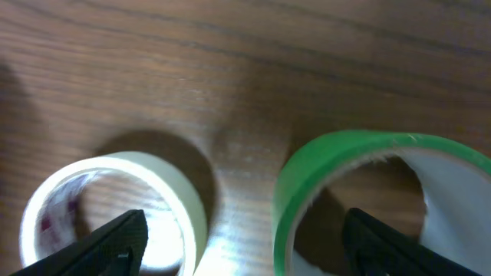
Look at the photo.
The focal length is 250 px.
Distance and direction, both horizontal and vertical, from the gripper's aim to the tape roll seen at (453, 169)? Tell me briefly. 7.7 cm right and 2.3 cm up, then it's aligned.
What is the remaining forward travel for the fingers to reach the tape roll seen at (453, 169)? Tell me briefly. 0.6 cm or so.
